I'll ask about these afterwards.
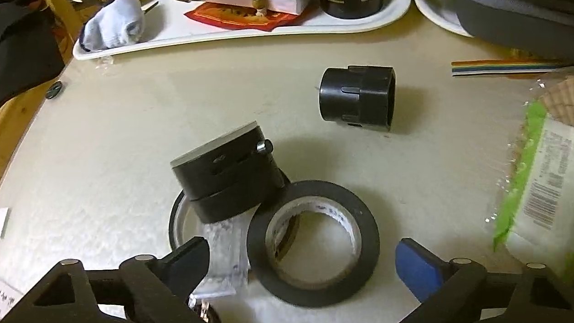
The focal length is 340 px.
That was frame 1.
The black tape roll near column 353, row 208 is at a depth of 18.9 cm.
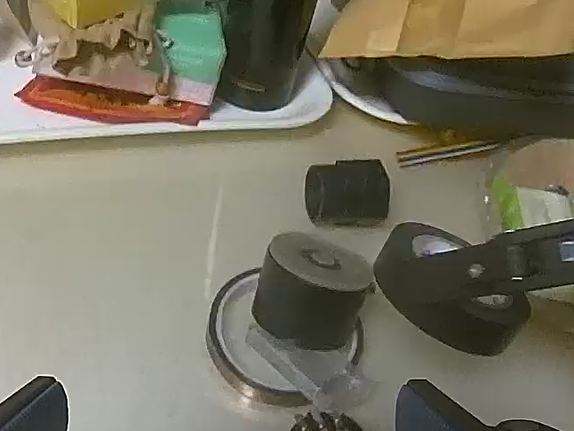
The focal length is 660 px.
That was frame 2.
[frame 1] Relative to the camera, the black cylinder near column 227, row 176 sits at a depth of 18.4 cm.
